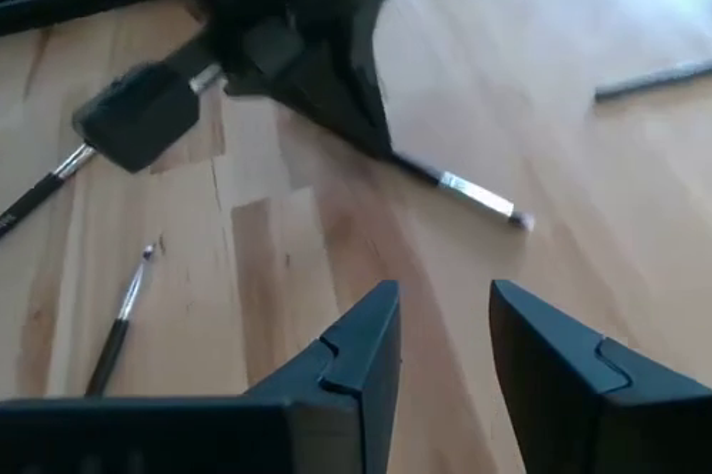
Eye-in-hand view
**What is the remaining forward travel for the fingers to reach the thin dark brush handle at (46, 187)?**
15.2cm.

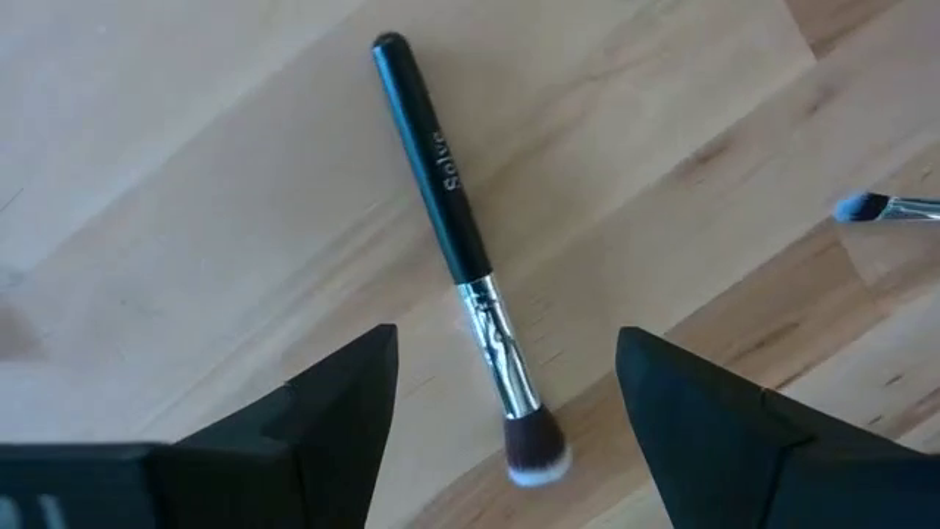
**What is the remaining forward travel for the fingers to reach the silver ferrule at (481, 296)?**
3.2cm.

